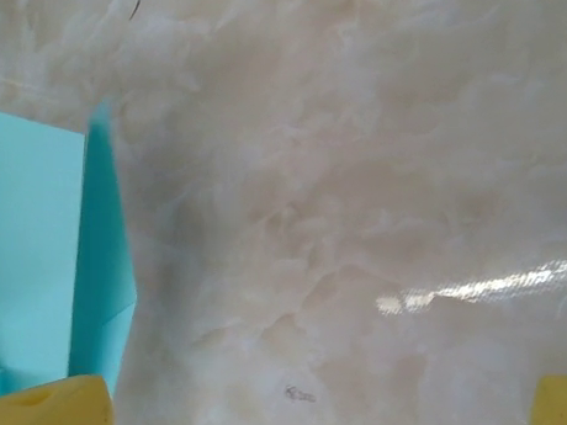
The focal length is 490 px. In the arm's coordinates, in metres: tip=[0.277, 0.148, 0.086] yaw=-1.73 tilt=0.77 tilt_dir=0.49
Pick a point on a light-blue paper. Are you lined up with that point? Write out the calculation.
Light-blue paper: at (30, 285)
Going straight down, the gripper lands at: (435, 351)
Offset right in the image ≈ -0.113 m
Offset up in the image ≈ 0.021 m
Image right, in the arm's axes = (cos(yaw), sin(yaw)) = (cos(-1.73), sin(-1.73)) = (-0.159, -0.987)
Image up, in the arm's axes = (-sin(yaw), cos(yaw)) = (0.987, -0.159)
Move = offset right × image right + offset up × image up = -0.113 × (-0.159, -0.987) + 0.021 × (0.987, -0.159) = (0.039, 0.108) m
Target = tip + move = (0.277, 0.148) + (0.039, 0.108) = (0.316, 0.256) m
Length of the move = √(0.039² + 0.108²) = 0.115 m
Lined up (within 0.02 m)? 0.115 ≥ 0.02, so no
